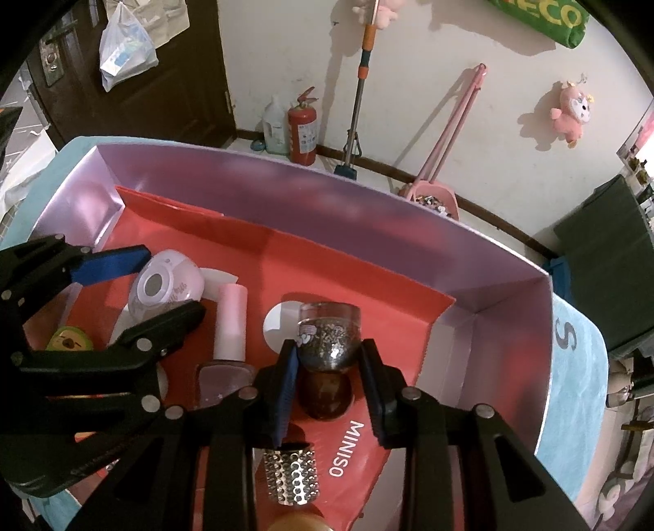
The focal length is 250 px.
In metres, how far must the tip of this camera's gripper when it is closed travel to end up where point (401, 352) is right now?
0.040

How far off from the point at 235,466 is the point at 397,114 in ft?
3.610

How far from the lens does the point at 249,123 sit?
109.6cm

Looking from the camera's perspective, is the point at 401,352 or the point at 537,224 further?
the point at 537,224

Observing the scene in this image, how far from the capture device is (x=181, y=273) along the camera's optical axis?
0.394 feet

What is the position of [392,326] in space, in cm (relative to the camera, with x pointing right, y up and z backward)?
(3.6, -2.4, -13.6)

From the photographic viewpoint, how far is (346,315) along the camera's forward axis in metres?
0.111

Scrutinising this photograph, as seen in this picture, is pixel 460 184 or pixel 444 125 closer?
pixel 444 125

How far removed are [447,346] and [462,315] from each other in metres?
0.022

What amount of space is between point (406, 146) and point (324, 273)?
1.059 m

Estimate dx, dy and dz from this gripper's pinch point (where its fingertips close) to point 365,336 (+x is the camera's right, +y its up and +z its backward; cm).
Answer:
(2.0, 0.7, -0.5)

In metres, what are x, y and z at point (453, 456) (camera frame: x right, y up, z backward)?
(0.070, -0.097, -0.103)

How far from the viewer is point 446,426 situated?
0.064m

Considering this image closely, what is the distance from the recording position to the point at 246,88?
0.893m

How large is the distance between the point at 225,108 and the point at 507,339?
141.3 centimetres

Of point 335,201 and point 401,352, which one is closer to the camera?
point 335,201

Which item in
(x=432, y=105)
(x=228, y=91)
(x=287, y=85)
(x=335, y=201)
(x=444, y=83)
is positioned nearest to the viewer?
(x=335, y=201)

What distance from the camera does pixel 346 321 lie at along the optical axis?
0.110 m

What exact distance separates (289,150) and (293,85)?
1.124 feet

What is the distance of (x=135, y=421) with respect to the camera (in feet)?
0.172

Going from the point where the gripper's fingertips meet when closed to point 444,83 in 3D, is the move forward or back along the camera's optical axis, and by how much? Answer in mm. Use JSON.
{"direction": "forward", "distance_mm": 480}

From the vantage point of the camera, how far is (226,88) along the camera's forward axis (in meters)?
0.891

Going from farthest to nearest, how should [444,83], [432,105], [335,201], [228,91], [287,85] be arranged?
[228,91], [287,85], [432,105], [444,83], [335,201]

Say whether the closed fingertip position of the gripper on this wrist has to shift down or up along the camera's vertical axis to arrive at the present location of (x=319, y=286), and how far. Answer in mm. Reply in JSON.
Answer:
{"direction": "up", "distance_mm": 35}

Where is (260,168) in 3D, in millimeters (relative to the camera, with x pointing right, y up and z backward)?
(-30, 51, -101)

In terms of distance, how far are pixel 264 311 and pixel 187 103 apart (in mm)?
1137

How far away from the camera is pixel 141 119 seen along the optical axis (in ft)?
1.885
